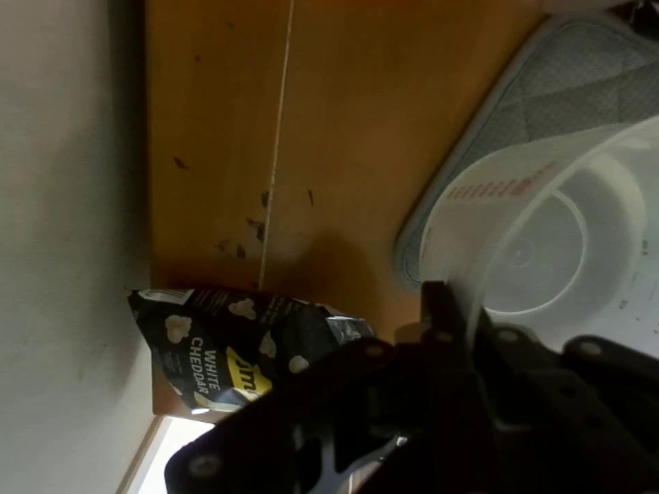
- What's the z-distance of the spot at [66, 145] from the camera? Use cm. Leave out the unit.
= 28.8
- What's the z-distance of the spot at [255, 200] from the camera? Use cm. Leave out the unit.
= 34.1
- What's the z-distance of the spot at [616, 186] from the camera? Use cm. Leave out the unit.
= 19.4
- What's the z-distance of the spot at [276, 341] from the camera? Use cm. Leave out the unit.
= 33.2
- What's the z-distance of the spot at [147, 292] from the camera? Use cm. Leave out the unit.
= 36.0
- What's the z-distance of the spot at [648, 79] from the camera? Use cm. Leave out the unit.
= 27.9
